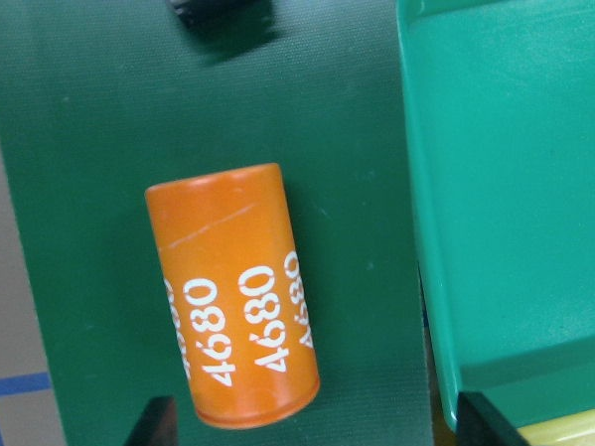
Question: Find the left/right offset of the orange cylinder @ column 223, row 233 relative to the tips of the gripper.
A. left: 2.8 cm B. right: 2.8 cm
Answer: A

